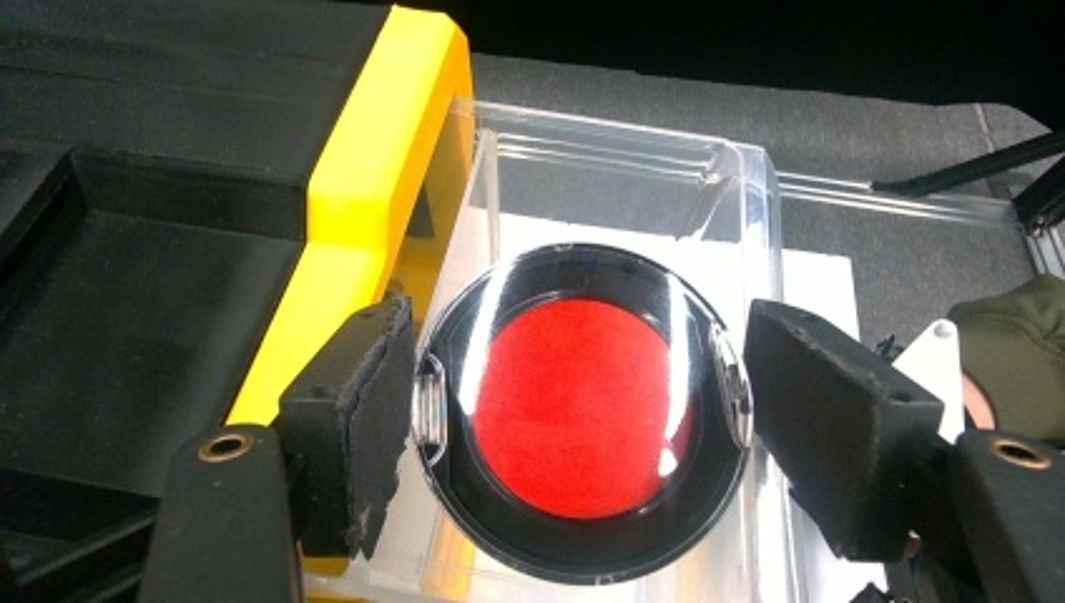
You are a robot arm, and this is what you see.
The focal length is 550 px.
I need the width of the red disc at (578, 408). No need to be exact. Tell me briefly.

Close to 30 mm.

